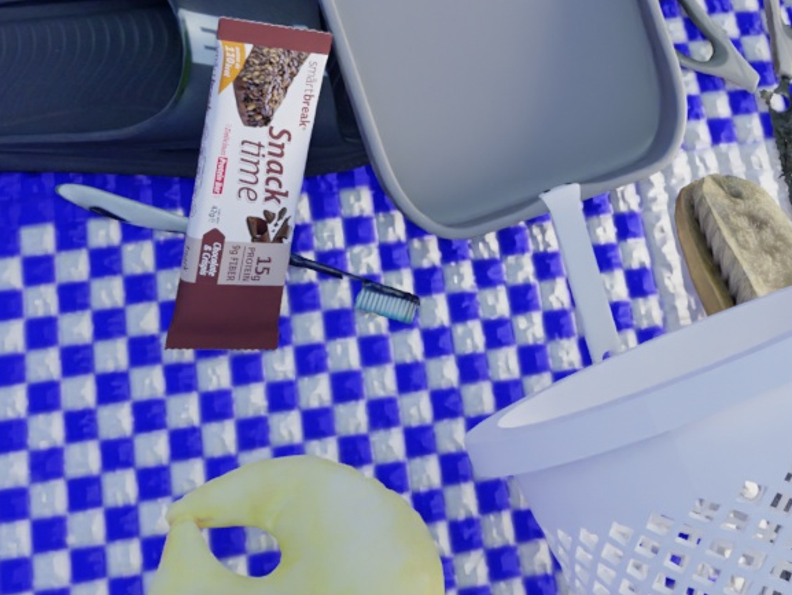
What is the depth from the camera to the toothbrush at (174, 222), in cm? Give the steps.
Opposite edges: (56, 189), (419, 313)
Actual size across the line of sight ≈ 19.0 cm
Apparent size = sqrt((419 - 56)^2 + (313 - 189)^2) = 384 px
Focal length ≈ 1260 px
Distance = focal length * actual size / apparent size = 1260 * 19.0 / 384 = 62.3 cm
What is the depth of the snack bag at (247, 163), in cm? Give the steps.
Opposite edges: (276, 24), (222, 349)
Actual size across the line of sight ≈ 15.5 cm
Apparent size = sqrt((276 - 222)^2 + (349 - 24)^2) = 329 px
Distance = focal length * actual size / apparent size = 1260 * 15.5 / 329 = 59.4 cm
